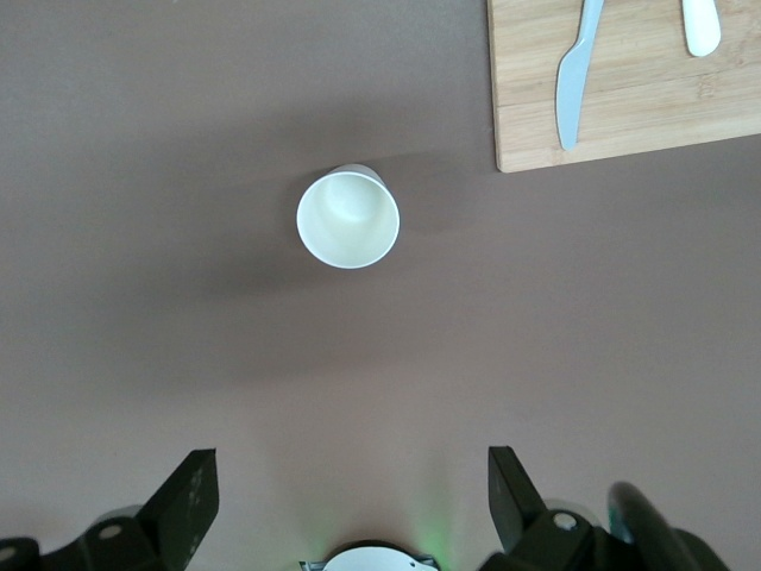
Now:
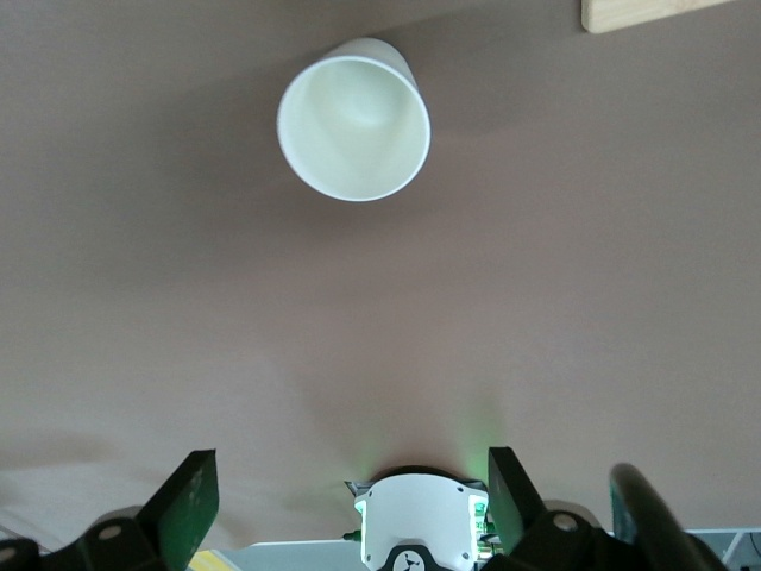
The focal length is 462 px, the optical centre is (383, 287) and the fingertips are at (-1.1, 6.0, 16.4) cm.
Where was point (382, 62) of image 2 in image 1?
[371, 177]
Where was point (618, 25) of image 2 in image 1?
[519, 169]
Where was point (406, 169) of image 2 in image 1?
[380, 248]
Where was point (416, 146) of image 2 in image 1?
[389, 233]
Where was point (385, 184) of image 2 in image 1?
[365, 258]
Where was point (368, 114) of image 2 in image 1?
[353, 214]
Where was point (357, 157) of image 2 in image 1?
[344, 240]
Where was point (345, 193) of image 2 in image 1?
[335, 261]
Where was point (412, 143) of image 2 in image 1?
[385, 231]
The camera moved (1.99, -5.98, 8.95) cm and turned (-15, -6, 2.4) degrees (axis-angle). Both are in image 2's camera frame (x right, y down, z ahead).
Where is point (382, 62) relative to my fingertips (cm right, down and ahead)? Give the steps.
Match in image 1: (371, 177)
Lens distortion: small
Without the rotation = (371, 177) rotated by (15, 6, -2.4) degrees = (413, 36)
Shift in x = 413 - 382 = 31 px
Pixels from centre = 413 - 383 = 30 px
Depth = (focal length · move right - pixels from centre · move ahead) / shift = (462 · 1.99 - 30 · 8.95) / 31 = (919.38 - 268.5) / 31 = 650.88 / 31 = 21.0 cm
Right of the camera = (x - centre x) · depth / focal length = (382 - 383) · 21.0 / 462 = 0.0 cm
Down from the camera = (y - centre y) · depth / focal length = (62 - 287) · 21.0 / 462 = -10.2 cm
From the fingertips = (right, down, depth) - fingertips = (0.0, -10.2, 21.0) - (-1.1, 6.0, 16.4) = (1.1, -16.2, 4.6) cm
If I closed now, would that point be between the fingertips? no
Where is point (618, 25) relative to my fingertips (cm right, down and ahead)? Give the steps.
Match in image 1: (519, 169)
Lens distortion: small
Without the rotation = (519, 169) rotated by (15, 6, -2.4) degrees = (584, 11)
Shift in x = 584 - 618 = -34 px
Pixels from centre = 584 - 383 = 201 px
Depth = (focal length · move right - pixels from centre · move ahead) / shift = (462 · 1.99 - 201 · 8.95) / (-34) = (919.38 - 1798.95) / (-34) = -879.57 / (-34) = 25.9 cm
Right of the camera ≈ 13.4 cm
Down from the camera ≈ -14.9 cm
From the fingertips = (right, down, depth) - fingertips = (13.4, -14.9, 25.9) - (-1.1, 6.0, 16.4) = (14.5, -20.9, 9.5) cm
If I closed now, would that point be between the fingertips? no
